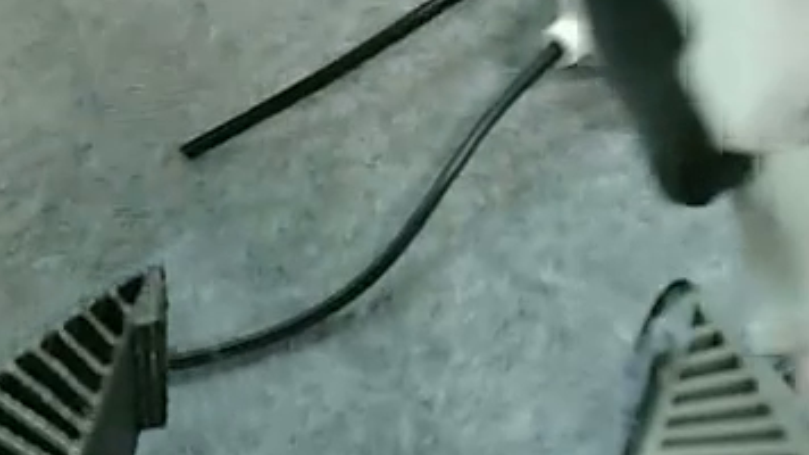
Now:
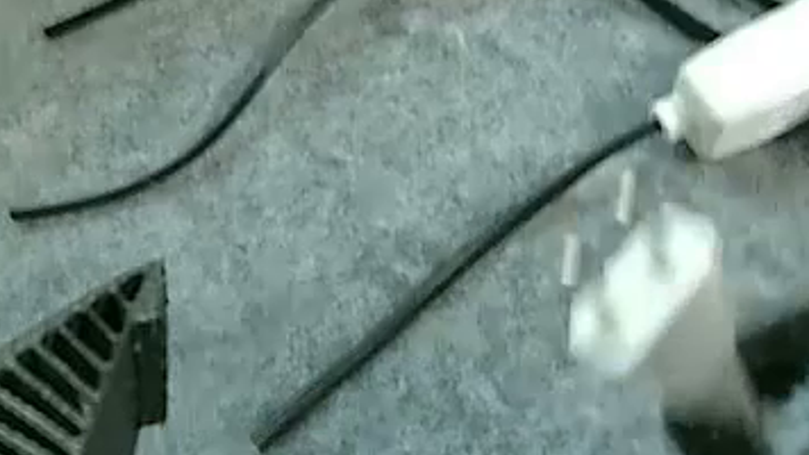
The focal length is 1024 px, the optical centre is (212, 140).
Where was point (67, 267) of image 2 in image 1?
[202, 427]
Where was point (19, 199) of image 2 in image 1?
hidden
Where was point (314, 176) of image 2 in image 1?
[519, 305]
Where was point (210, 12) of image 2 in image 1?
[374, 116]
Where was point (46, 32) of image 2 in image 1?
[182, 151]
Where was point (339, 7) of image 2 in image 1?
[534, 99]
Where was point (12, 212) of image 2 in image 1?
hidden
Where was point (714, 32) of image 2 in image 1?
out of view
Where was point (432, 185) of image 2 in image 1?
hidden
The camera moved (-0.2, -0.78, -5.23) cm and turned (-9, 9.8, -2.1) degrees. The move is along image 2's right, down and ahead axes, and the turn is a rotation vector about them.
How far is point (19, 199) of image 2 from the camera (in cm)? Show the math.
Same point in image 1: hidden, so can't triangulate
Depth by eye ≈ 29.6 cm
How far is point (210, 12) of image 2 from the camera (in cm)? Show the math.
Same point in image 1: (374, 116)
Lens distortion: small
Without the rotation = (374, 116) rotated by (9, -9.8, 2.1) degrees = (202, -43)
Parallax in y = -43 − 12 = -55 px
Pixels from centre = -43 − 140 = -183 px
Depth = (focal length × move down − pixels from centre × move ahead) / parallax = (1024 × (-0.78) − (-183) × (-5.23)) / (-55) = (-798.72 − 957.09) / (-55) = -1755.81 / (-55) = 31.9 cm
